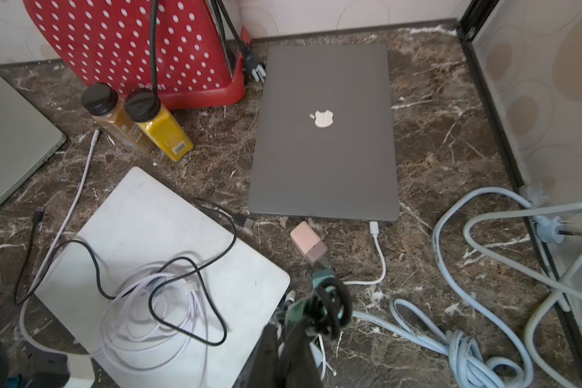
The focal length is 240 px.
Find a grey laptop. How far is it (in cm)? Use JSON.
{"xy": [323, 166], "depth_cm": 36.0}
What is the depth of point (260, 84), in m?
0.441
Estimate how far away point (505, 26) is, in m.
0.414
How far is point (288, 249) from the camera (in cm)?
33.8
